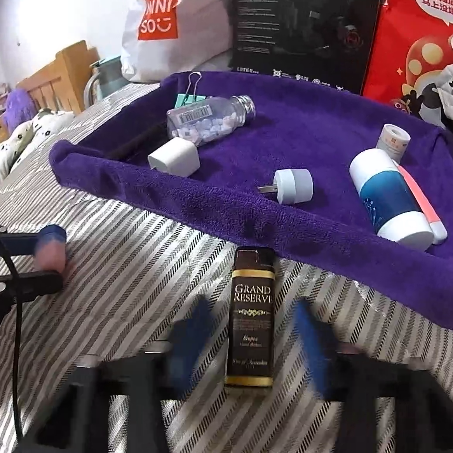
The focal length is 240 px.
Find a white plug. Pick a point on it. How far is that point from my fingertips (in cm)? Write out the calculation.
Where the fingertips would meet: pixel (255, 306), depth ~ 12.9 cm
White plug: pixel (295, 187), depth ~ 14.5 cm
Ahead = object depth - fingertip depth = 14.5 - 12.9 = 1.6 cm
Right of the fingertips ~ 2.5 cm
Down from the fingertips ~ -7.0 cm
Distance = sqrt(ahead**2 + right**2 + down**2) = sqrt(1.6**2 + 2.5**2 + (-7.0)**2) = 7.6 cm
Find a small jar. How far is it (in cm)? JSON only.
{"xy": [394, 138], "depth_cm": 17.3}
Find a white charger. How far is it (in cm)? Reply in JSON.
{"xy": [174, 157], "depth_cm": 15.5}
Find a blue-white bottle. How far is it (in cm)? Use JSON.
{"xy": [388, 194], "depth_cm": 12.5}
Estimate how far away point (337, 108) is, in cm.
22.9
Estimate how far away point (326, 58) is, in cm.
24.5
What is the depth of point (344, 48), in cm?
22.2
